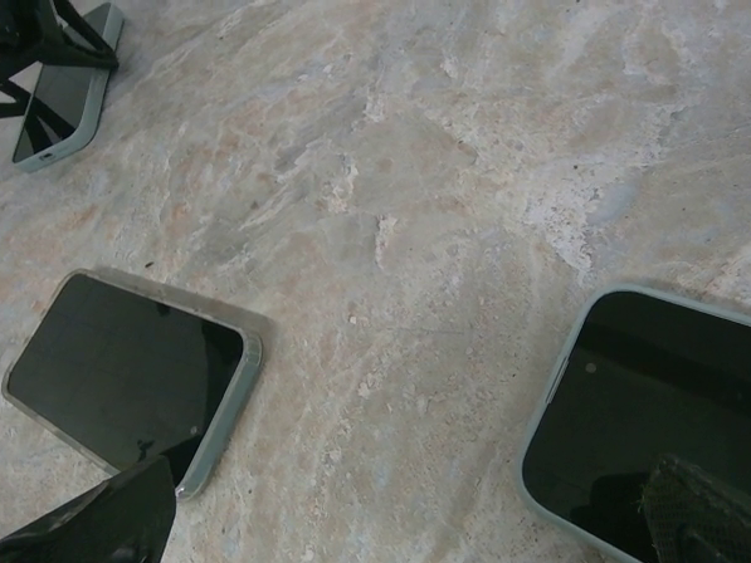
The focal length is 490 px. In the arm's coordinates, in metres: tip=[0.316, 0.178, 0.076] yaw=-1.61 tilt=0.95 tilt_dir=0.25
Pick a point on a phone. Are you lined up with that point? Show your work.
Phone: at (135, 376)
Spot straight below the gripper: (492, 502)
Gap right in the picture ≈ -0.154 m
Gap up in the picture ≈ 0.055 m
Picture right, in the arm's axes = (cos(yaw), sin(yaw)) = (cos(-1.61), sin(-1.61)) = (-0.039, -0.999)
Picture up, in the arm's axes = (-sin(yaw), cos(yaw)) = (0.999, -0.039)
Move = gap right × picture right + gap up × picture up = -0.154 × (-0.039, -0.999) + 0.055 × (0.999, -0.039) = (0.061, 0.152) m
Target = tip + move = (0.316, 0.178) + (0.061, 0.152) = (0.377, 0.330) m
Length of the move = √(0.061² + 0.152²) = 0.164 m
Lined up (within 0.02 m)? 0.164 ≥ 0.02, so no
